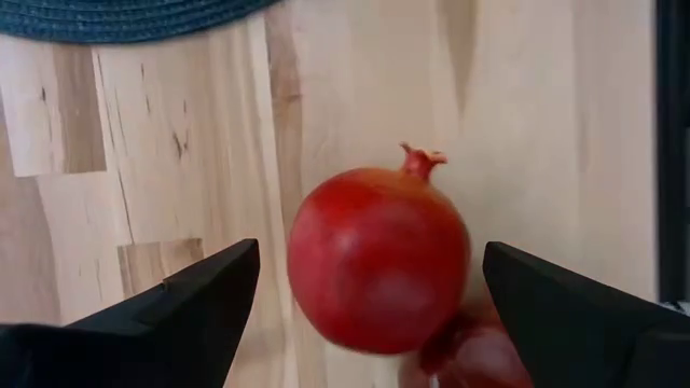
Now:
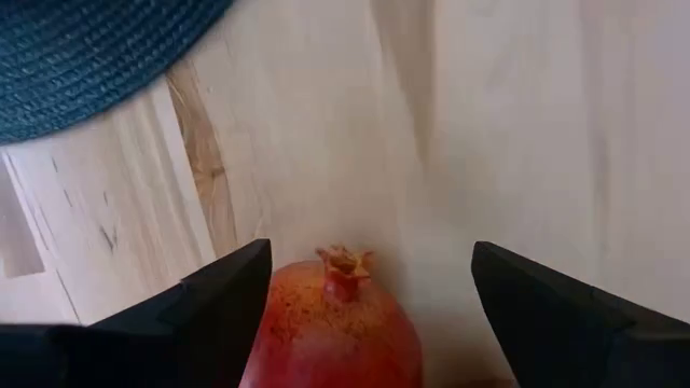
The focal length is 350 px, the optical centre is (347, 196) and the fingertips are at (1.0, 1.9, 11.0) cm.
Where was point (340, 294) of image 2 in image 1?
[420, 171]
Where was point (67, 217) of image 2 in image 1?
[143, 120]
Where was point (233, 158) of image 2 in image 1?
[309, 89]
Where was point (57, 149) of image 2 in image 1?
[150, 56]
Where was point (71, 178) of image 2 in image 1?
[156, 84]
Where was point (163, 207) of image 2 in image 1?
[238, 122]
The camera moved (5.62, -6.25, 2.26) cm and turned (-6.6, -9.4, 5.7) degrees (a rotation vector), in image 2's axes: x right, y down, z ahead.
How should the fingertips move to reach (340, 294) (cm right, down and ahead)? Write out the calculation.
In image 1: (420, 171)
Lens distortion: small
With the camera's turn undone = (420, 171) rotated by (6.6, 9.4, -5.7) degrees = (479, 117)
Parallax in y = 117 - 294 = -177 px
Pixels from centre = 117 - 196 = -79 px
Depth = (focal length · move down - pixels from centre · move ahead) / parallax = (350 · (-6.25) - (-79) · 2.26) / (-177) = (-2187.5 - (-178.54)) / (-177) = -2008.96 / (-177) = 11.4 cm
Right of the camera = (x - centre x) · depth / focal length = (340 - 347) · 11.4 / 350 = -0.2 cm
Down from the camera = (y - centre y) · depth / focal length = (294 - 196) · 11.4 / 350 = 3.2 cm
From the fingertips = (right, down, depth) - fingertips = (-0.2, 3.2, 11.4) - (1.0, 1.9, 11.0) = (-1.2, 1.3, 0.4) cm
If I closed now, would that point be between the fingertips? maybe
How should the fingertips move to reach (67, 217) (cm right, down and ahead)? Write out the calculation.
In image 1: (143, 120)
Lens distortion: small
With the camera's turn undone = (143, 120) rotated by (6.6, 9.4, -5.7) degrees = (201, 101)
Parallax in x = 201 - 67 = 134 px
Pixels from centre = 201 - 347 = -146 px
Depth = (focal length · move right - pixels from centre · move ahead) / parallax = (350 · 5.62 - (-146) · 2.26) / 134 = (1967 - (-329.96)) / 134 = 2296.96 / 134 = 17.1 cm
Right of the camera ≈ -13.9 cm
Down from the camera ≈ 1.0 cm
From the fingertips = (right, down, depth) - fingertips = (-13.9, 1.0, 17.1) - (1.0, 1.9, 11.0) = (-14.9, -0.9, 6.1) cm
If I closed now, would that point be between the fingertips? no
